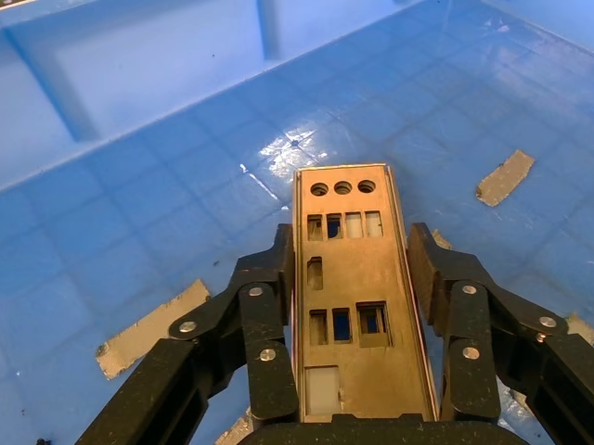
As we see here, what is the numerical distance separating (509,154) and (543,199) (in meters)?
0.03

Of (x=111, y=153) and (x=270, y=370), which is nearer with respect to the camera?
(x=270, y=370)

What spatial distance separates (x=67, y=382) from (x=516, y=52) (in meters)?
0.31

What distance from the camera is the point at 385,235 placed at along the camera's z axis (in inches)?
6.42

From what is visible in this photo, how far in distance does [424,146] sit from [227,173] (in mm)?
107

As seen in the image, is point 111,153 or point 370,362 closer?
point 370,362

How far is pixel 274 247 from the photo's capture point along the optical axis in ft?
0.48

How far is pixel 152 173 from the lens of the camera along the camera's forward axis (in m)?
0.22

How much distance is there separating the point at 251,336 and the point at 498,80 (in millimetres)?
236

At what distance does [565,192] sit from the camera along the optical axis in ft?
0.64

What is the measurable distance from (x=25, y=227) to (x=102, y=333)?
7.5cm

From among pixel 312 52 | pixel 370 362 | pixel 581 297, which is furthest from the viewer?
pixel 312 52

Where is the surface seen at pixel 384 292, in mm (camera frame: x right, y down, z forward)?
(33, 26, 148)

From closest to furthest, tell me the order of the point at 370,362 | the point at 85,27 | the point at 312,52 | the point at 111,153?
the point at 370,362
the point at 85,27
the point at 111,153
the point at 312,52

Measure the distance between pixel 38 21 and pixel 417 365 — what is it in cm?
20.6

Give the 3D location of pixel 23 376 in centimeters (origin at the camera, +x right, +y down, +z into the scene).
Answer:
(-10.3, 5.8, 15.8)

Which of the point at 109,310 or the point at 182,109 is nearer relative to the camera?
the point at 109,310

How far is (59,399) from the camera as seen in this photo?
0.15 m

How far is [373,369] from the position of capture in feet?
0.43

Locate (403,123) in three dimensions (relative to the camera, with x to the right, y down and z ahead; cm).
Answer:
(6.1, -5.7, 23.0)

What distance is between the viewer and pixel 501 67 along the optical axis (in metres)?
0.26

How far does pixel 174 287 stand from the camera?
0.18m

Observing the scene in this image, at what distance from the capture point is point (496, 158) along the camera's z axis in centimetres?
21.1
